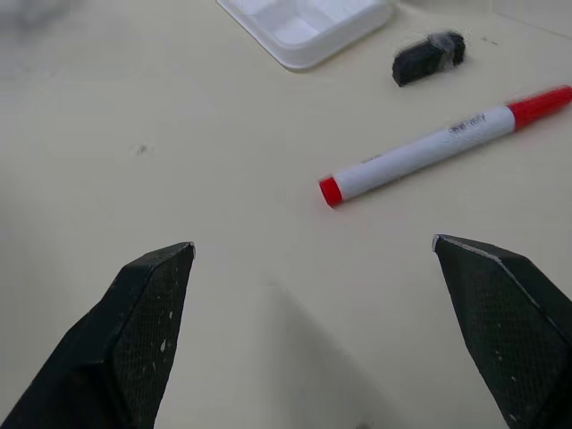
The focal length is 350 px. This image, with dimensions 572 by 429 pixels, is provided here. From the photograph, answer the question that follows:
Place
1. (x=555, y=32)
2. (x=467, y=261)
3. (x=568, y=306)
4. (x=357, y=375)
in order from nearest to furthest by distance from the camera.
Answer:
(x=568, y=306)
(x=467, y=261)
(x=357, y=375)
(x=555, y=32)

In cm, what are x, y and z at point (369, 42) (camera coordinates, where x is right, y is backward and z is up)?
(5.7, -22.6, 11.1)

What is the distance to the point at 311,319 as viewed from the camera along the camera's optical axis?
0.14 meters

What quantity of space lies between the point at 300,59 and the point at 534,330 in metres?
0.21

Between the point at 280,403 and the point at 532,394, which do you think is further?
the point at 280,403

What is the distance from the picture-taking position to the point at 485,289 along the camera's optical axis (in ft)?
0.25

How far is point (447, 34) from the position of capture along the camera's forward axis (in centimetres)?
19.7

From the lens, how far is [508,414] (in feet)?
0.23

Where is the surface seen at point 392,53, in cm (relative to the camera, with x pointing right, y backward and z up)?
(6.9, -21.6, 10.0)

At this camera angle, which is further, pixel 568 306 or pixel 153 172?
pixel 153 172

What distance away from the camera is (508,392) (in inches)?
2.74

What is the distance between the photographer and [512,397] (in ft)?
0.23

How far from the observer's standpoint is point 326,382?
0.13m

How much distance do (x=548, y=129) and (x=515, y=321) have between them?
14.4 cm

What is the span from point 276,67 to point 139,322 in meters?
0.21

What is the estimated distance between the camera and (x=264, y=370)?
0.442 ft

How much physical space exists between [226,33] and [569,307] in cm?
27.5

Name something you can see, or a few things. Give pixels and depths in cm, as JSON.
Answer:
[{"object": "red marker", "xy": [442, 143], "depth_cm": 16.5}]
